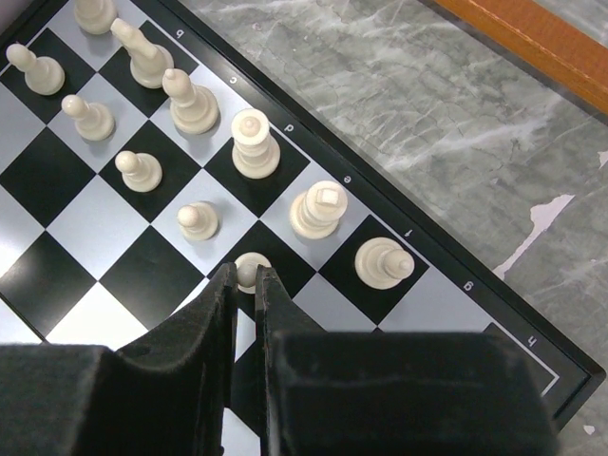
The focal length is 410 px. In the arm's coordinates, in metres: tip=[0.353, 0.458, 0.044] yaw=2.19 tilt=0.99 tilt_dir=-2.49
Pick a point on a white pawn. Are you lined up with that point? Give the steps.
White pawn: at (43, 70)
Going straight down, the gripper lands at: (252, 277)
Gap right in the image ~ -0.086 m
Gap up in the image ~ 0.085 m
Image right, in the arm's axes = (cos(yaw), sin(yaw)) = (cos(2.19), sin(2.19)) = (-0.580, 0.814)
Image up, in the arm's axes = (-sin(yaw), cos(yaw)) = (-0.814, -0.580)
Move = gap right * image right + gap up * image up = -0.086 * (-0.580, 0.814) + 0.085 * (-0.814, -0.580) = (-0.019, -0.119) m
Goal = tip + move = (0.353, 0.458) + (-0.019, -0.119) = (0.334, 0.339) m
Distance to move = sqrt((-0.019)**2 + (-0.119)**2) = 0.121 m
Lined up (within 0.02 m)? 0.121 >= 0.02, so no
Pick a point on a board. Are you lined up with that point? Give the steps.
Board: at (15, 252)
Going straight down, the gripper lands at: (252, 277)
Gap right in the image ~ -0.098 m
Gap up in the image ~ 0.010 m
Image right, in the arm's axes = (cos(yaw), sin(yaw)) = (cos(2.19), sin(2.19)) = (-0.580, 0.814)
Image up, in the arm's axes = (-sin(yaw), cos(yaw)) = (-0.814, -0.580)
Move = gap right * image right + gap up * image up = -0.098 * (-0.580, 0.814) + 0.010 * (-0.814, -0.580) = (0.049, -0.086) m
Goal = tip + move = (0.353, 0.458) + (0.049, -0.086) = (0.402, 0.372) m
Distance to move = sqrt(0.049**2 + (-0.086)**2) = 0.099 m
Lined up (within 0.02 m)? 0.099 >= 0.02, so no
